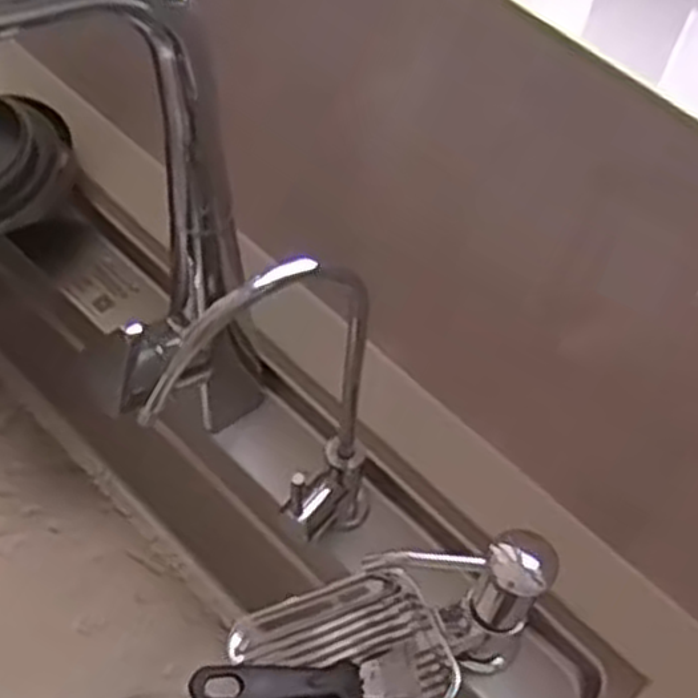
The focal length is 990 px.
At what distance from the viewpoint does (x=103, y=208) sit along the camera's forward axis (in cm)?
78.4

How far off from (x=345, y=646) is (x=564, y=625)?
146mm

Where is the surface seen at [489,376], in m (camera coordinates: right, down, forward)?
(0.101, 0.021, 0.721)

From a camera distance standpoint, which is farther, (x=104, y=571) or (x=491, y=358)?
(x=104, y=571)

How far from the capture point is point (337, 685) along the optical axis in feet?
1.758

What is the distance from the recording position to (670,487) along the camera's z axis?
26.91 inches

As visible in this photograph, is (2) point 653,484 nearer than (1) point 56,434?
Yes

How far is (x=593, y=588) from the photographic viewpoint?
0.658 metres

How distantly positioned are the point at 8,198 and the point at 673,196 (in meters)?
0.459

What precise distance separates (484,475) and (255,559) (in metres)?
0.218

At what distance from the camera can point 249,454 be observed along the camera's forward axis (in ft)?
2.254

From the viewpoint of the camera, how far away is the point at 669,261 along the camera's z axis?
679 mm

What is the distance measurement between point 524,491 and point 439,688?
0.594ft

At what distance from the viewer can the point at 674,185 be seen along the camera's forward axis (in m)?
0.667

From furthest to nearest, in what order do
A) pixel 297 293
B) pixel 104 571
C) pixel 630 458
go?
pixel 104 571 → pixel 630 458 → pixel 297 293

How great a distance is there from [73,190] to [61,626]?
344mm

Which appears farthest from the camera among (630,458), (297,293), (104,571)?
(104,571)

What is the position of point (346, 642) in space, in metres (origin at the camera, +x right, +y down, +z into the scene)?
(-0.001, 0.170, 0.560)

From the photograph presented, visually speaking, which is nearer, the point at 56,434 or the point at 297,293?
the point at 297,293

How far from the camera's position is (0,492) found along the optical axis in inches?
32.90

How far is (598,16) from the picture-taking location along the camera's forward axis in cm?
61.7

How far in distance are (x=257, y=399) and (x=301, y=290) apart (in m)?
0.111

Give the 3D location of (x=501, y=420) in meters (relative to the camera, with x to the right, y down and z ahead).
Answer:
(0.110, 0.053, 0.719)
